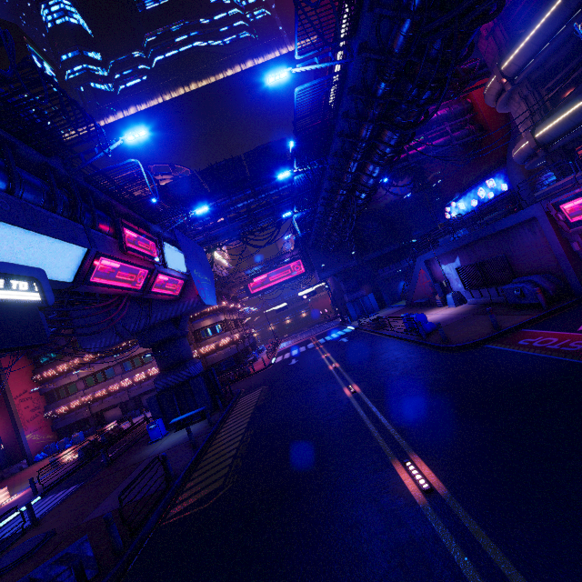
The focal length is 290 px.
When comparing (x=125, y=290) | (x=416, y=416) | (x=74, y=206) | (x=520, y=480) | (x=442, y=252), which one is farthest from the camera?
(x=442, y=252)

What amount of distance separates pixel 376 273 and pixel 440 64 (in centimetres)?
3354

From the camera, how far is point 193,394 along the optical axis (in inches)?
817

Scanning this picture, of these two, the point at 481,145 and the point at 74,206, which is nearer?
the point at 74,206

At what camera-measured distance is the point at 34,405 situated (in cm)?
3459

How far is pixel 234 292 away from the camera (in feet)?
179

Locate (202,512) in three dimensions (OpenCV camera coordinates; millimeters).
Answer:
(-2683, 6700, 8805)

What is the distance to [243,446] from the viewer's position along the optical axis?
12.7 meters

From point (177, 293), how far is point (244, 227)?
12.5m

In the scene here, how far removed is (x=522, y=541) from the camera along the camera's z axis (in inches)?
173

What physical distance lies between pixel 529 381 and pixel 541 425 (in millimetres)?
2358

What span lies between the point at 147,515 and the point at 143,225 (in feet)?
43.6

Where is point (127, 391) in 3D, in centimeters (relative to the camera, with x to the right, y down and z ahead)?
(-2014, 1240, 3591)

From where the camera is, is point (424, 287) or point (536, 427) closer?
point (536, 427)

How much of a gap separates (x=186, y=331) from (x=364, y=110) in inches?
776

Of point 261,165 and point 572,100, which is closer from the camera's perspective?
point 572,100

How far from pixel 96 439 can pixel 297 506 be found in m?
24.5

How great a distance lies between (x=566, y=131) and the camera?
1622 centimetres

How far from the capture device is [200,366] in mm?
23641

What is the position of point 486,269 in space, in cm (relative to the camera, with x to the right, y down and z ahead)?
(1222, -133, 1814)

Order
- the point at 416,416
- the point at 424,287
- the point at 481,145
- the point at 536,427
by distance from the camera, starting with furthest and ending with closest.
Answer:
the point at 481,145
the point at 424,287
the point at 416,416
the point at 536,427

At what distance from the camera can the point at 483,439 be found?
6914mm

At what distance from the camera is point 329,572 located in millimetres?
5180
